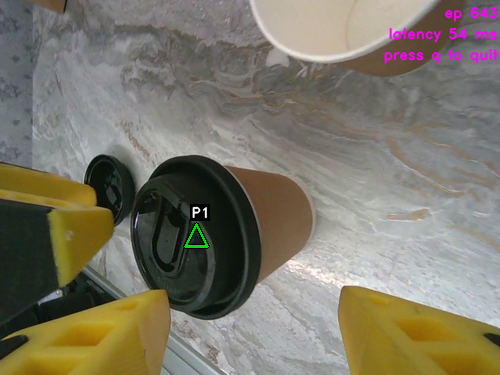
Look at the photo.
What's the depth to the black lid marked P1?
Roughly 0.139 m.

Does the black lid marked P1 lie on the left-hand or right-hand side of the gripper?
Left.

